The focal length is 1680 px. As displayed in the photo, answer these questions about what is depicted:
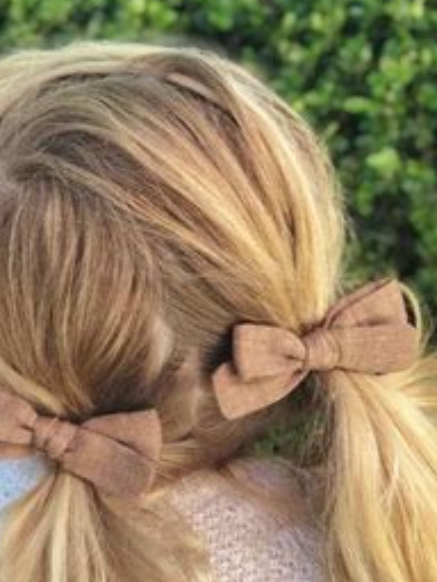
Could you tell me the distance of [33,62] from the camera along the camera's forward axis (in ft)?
6.08

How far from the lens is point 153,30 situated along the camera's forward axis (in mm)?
2607

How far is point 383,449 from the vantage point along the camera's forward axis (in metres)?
1.76

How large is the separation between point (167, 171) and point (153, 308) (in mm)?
132

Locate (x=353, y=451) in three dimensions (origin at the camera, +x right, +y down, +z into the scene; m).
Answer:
(0.14, 0.17, 1.74)

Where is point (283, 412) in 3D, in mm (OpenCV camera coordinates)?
(72, 136, 1885)

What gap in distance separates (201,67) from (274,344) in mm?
302

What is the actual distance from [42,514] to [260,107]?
0.47m

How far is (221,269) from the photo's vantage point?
1636 millimetres

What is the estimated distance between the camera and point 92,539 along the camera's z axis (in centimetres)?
163

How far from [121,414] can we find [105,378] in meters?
0.04

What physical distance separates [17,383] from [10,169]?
21 centimetres

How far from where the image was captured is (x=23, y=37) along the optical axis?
2.57 metres

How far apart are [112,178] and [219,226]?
113mm

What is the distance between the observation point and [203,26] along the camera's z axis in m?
2.67

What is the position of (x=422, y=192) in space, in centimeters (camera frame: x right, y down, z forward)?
(29, -14, 244)

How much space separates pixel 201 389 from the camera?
5.55 feet

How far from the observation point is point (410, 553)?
5.81ft
